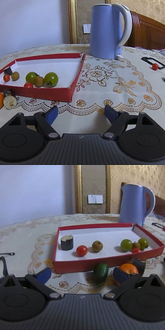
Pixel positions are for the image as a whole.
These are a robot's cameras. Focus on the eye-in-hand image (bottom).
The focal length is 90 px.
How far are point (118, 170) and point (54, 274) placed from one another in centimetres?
128.3

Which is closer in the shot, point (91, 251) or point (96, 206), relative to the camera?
point (91, 251)

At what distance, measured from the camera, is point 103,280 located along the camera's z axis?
0.504 ft

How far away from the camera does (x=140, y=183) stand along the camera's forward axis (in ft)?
3.37

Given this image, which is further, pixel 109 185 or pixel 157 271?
pixel 109 185

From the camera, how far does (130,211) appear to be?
0.41 metres

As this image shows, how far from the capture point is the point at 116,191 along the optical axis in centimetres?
94.6

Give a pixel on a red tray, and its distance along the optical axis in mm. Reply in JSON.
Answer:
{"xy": [110, 262], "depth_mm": 183}

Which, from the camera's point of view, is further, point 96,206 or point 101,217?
point 96,206

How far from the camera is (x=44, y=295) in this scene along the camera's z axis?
6.1cm

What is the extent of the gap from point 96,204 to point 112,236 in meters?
0.70

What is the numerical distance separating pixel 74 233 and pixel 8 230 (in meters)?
0.43

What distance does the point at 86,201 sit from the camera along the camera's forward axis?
840 millimetres

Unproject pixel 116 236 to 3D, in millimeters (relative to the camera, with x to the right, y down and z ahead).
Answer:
(121, -38, 317)

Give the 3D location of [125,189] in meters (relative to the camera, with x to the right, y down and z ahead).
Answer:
(0.226, -0.301, 0.389)

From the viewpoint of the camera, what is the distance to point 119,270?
0.12m

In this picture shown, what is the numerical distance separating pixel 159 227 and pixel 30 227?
0.78 metres

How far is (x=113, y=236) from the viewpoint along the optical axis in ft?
1.05
